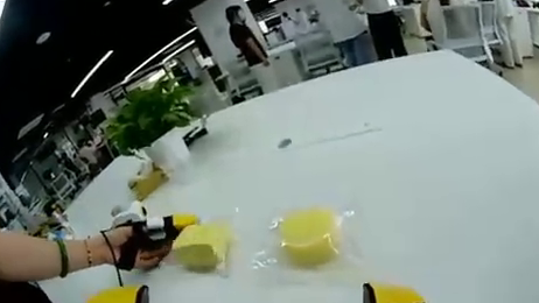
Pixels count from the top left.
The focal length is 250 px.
object width the yellow silicone block near 308,231: 76 millimeters
closer one (the potted plant, the yellow silicone block near 308,231): The yellow silicone block
the potted plant near 148,119 distance from the yellow silicone block near 308,231: 613 millimeters
